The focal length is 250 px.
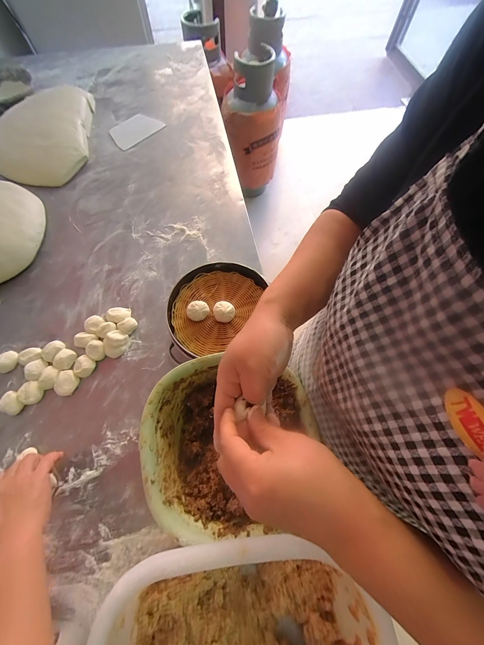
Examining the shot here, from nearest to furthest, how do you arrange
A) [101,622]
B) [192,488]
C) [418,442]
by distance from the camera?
1. [418,442]
2. [101,622]
3. [192,488]

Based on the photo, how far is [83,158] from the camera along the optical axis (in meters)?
0.69

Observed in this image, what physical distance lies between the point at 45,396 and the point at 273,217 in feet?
4.89

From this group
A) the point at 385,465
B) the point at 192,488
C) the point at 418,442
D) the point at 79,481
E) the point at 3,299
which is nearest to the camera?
the point at 418,442

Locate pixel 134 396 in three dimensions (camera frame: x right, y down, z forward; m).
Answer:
(-0.194, 0.134, 0.458)

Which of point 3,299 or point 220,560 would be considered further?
point 3,299

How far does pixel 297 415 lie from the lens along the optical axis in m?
0.37

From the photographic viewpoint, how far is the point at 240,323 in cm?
44.8

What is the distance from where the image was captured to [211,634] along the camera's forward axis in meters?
0.28

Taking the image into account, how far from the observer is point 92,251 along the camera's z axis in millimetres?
575

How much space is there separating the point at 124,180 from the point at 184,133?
0.23 metres

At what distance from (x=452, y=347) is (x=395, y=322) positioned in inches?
1.58

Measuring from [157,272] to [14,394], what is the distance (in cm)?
33.7

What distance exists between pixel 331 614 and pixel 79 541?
36.3 cm

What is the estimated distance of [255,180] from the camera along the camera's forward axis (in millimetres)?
1433

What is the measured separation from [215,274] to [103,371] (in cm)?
27.6

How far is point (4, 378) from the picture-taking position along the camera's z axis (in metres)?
0.47

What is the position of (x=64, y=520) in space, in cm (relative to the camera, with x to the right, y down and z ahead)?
(-27.1, 30.2, 38.8)

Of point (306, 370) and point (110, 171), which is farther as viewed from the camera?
point (110, 171)

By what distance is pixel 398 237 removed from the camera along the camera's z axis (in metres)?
0.18

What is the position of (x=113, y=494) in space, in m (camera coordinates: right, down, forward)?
(-0.202, 0.271, 0.400)

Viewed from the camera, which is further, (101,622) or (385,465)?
(101,622)

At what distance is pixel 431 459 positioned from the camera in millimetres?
160
